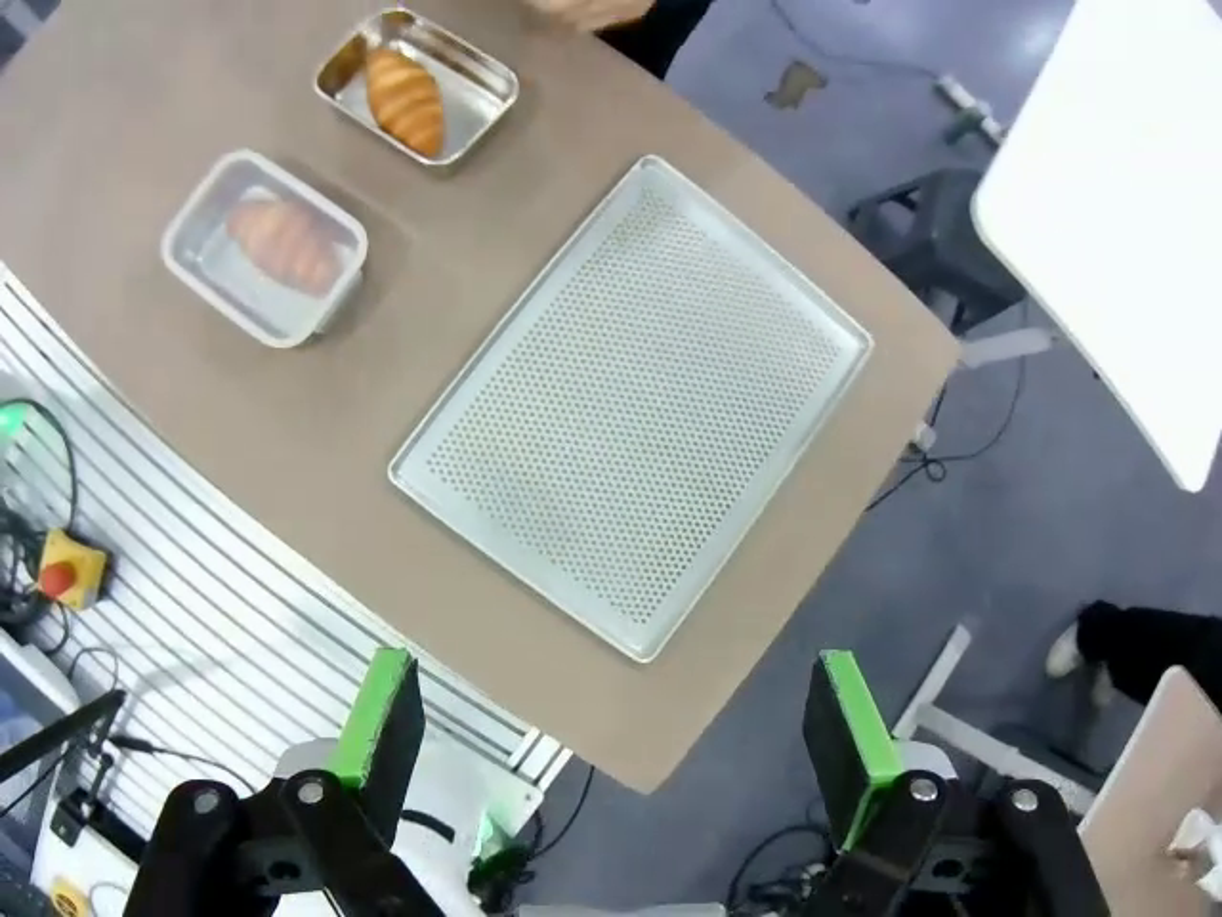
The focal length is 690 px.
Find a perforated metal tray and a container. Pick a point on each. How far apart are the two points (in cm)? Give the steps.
Perforated metal tray: at (617, 434), depth: about 64.7 cm
Container: at (270, 300), depth: about 59.4 cm
Gap in the image plane: about 35.7 cm
Depth gap = 64.7 - 59.4 = 5.3 cm
Straight-line distance = sqrt(gap in the image plane^2 + depth gap^2) = sqrt(35.7^2 + 5.3^2) = 36.1 cm
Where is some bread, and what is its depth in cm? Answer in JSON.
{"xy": [405, 94], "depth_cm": 56.8}
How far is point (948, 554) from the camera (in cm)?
169.2
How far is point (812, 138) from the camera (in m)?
1.640
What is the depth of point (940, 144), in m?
1.698
